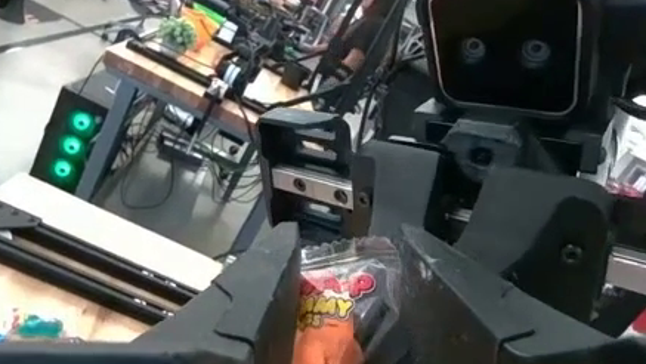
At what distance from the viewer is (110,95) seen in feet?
6.495

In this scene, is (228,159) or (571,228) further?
(228,159)

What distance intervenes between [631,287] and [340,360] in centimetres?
8.7

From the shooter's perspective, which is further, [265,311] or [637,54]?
[637,54]

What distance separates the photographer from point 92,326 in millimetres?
528

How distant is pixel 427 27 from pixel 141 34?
176.8 cm

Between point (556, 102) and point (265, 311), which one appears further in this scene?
point (556, 102)

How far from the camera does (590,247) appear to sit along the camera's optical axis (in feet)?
0.385

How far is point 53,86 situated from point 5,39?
681 millimetres

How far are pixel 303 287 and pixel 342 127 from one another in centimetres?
9.6

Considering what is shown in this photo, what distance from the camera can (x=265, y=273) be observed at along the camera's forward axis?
7.8cm

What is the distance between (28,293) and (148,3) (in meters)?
4.371

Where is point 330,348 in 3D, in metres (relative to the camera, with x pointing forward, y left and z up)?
(0.095, -0.001, -0.032)

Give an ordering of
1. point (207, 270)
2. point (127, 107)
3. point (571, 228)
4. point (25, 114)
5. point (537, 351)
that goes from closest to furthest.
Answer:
point (537, 351)
point (571, 228)
point (207, 270)
point (127, 107)
point (25, 114)

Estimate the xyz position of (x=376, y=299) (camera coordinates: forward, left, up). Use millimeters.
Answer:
(103, -11, -25)

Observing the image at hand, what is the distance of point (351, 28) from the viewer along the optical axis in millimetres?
2418

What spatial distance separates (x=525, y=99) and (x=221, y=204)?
2.576 m

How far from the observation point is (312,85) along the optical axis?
2390mm

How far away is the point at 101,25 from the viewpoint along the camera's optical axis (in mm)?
4722

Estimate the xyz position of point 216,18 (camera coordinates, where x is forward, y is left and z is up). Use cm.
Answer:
(216.0, 49.1, 75.2)

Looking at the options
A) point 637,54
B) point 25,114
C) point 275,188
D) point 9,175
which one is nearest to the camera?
point 637,54

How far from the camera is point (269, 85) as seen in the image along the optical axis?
2075 mm

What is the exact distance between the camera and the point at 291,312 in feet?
0.286
